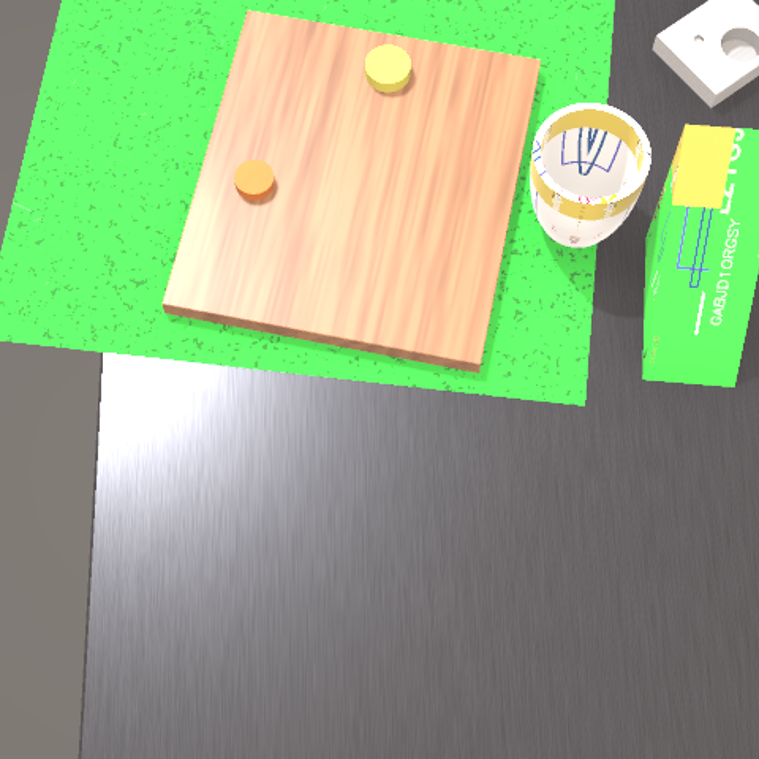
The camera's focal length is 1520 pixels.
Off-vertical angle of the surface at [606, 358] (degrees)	90
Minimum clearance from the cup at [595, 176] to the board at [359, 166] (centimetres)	1.2
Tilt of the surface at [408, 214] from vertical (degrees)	90
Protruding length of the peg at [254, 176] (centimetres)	0.8
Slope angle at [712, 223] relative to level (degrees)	54
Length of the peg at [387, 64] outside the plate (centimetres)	1.0
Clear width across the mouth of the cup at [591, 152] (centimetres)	5.9
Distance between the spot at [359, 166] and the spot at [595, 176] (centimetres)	14.5
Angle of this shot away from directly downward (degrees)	23
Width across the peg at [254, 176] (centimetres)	2.4
